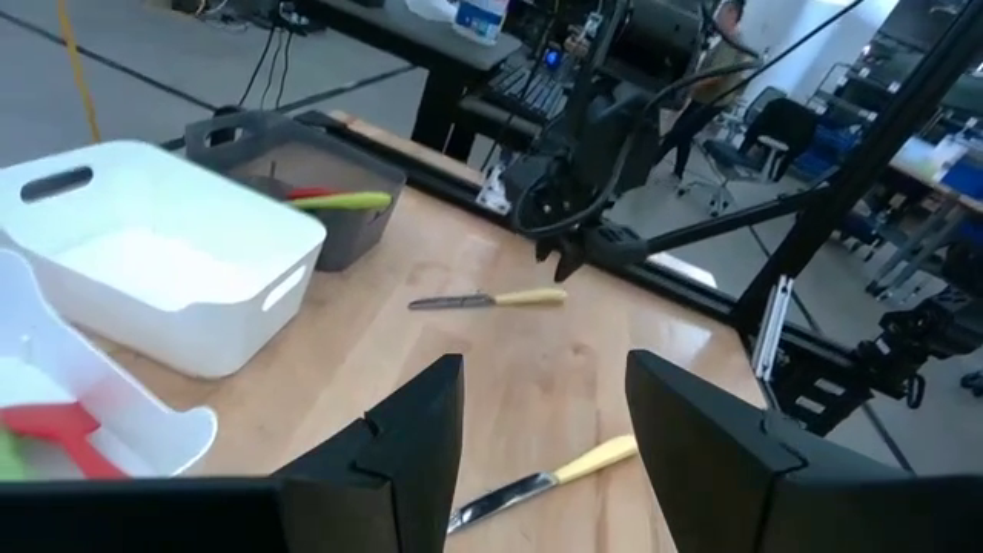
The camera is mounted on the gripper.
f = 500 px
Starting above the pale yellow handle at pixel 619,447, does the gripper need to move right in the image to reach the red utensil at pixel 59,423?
no

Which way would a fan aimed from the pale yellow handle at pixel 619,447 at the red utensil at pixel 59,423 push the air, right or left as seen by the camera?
left

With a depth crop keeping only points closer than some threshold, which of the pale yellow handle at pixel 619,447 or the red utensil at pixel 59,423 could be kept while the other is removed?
the red utensil

